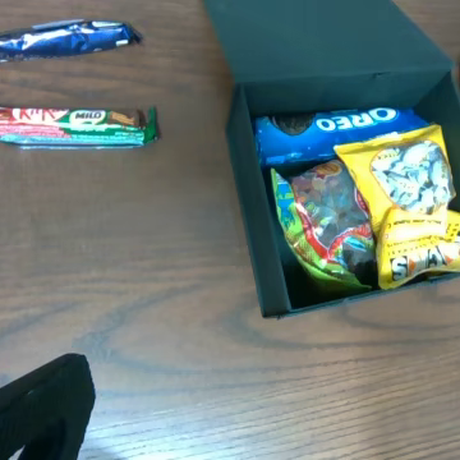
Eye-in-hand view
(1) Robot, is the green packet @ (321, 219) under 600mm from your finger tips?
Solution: Yep
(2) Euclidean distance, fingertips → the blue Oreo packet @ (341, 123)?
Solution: Around 309mm
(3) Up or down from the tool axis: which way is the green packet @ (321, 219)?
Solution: Down
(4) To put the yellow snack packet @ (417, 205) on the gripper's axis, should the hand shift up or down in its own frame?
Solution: Down
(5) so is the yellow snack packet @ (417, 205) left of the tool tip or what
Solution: Nope
